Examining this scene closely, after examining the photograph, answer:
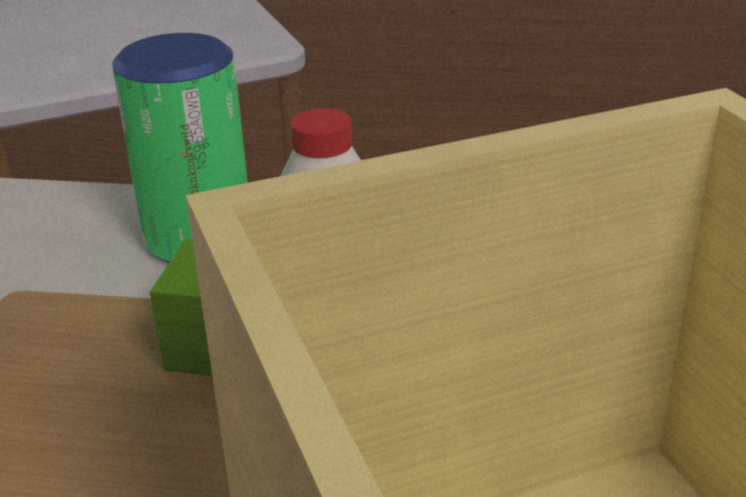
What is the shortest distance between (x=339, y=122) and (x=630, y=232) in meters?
0.176

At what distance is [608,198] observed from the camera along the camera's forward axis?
0.354 m

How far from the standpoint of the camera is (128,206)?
2.119 feet

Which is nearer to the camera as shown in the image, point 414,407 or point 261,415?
point 261,415

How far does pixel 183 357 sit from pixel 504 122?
68.35 inches

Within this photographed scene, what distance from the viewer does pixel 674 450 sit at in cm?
42.9

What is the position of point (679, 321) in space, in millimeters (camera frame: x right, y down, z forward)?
(124, 30, 402)

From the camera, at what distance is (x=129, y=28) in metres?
1.383

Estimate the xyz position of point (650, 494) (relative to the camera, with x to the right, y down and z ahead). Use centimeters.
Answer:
(11.7, 10.4, 41.9)

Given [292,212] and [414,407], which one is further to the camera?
[414,407]

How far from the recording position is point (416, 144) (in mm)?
2076

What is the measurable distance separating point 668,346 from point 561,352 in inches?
2.07

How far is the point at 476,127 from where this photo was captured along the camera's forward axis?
84.12 inches

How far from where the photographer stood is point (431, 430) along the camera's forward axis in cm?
38.1

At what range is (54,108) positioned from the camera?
119.2cm

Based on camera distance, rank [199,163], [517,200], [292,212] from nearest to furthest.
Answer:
[292,212] → [517,200] → [199,163]

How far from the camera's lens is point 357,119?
2.186 metres

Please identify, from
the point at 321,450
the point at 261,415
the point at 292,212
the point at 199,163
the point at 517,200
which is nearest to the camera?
the point at 321,450

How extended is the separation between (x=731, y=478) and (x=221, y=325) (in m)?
0.223

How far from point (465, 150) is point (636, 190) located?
7.2 centimetres

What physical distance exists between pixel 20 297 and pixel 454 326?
305mm

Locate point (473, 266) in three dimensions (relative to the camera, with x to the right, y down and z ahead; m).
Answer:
(0.035, 0.006, 0.347)
